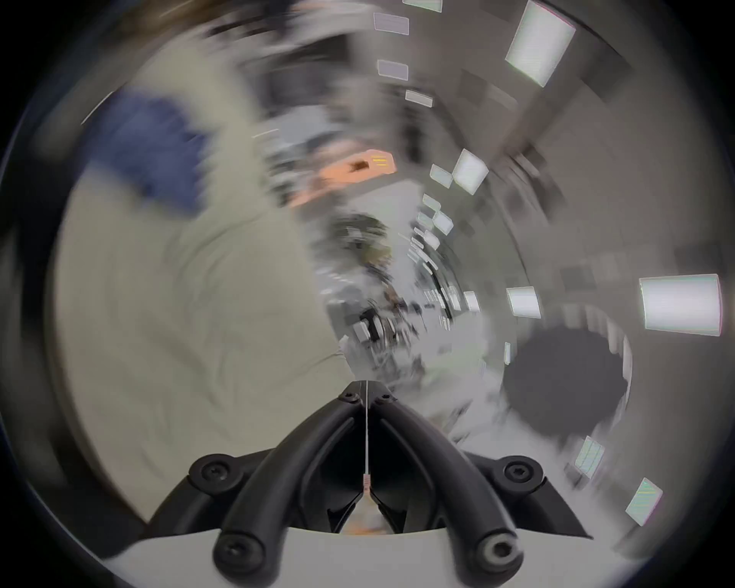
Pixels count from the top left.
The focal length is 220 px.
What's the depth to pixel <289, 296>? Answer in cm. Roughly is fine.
91 centimeters
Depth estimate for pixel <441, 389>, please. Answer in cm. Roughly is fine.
310 centimeters
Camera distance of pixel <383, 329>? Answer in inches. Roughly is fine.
186 inches
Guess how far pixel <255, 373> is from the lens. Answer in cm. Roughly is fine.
49 centimeters
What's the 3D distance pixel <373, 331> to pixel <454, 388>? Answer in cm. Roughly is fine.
197 centimeters
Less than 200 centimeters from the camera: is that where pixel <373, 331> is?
no
